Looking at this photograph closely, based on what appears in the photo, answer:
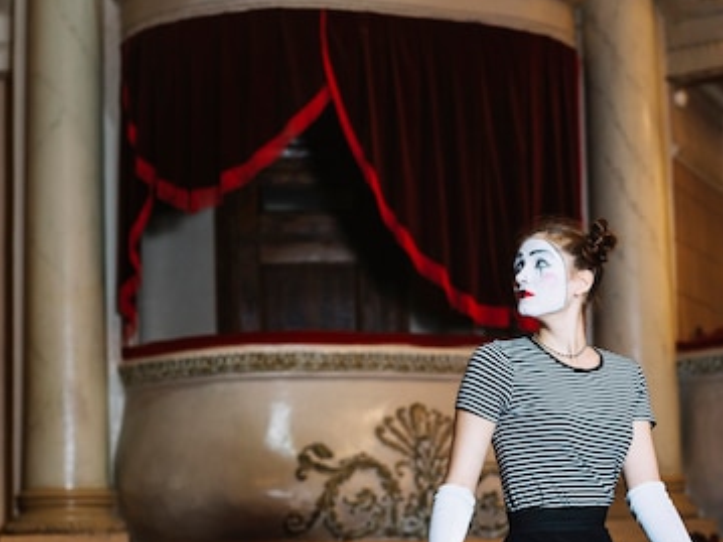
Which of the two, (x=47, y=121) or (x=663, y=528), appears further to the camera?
(x=47, y=121)

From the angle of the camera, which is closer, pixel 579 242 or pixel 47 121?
pixel 579 242

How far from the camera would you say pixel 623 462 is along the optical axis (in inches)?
142

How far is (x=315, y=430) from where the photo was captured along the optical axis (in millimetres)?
7732

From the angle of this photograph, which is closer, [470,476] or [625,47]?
[470,476]

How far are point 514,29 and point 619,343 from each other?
1.66 meters

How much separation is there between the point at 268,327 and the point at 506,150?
1534 mm

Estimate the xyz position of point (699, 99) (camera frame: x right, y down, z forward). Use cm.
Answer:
(197, -100, 1004)

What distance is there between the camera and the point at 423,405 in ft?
25.9

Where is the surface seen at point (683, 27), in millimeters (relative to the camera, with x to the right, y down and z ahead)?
(1730, -1308, 9265)

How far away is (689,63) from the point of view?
9.23 m

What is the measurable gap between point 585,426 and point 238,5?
4.98 m

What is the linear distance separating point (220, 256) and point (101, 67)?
1.14 m

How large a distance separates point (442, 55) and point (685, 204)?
2283 millimetres

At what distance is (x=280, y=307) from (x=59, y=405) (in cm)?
132

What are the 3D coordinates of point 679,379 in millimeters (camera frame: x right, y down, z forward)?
(1663, 569, 8967)

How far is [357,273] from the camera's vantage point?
8.87m

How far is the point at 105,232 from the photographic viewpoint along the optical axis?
839 cm

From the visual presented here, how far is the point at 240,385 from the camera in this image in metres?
7.82

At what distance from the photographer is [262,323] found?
28.8 ft

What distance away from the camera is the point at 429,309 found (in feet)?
29.3
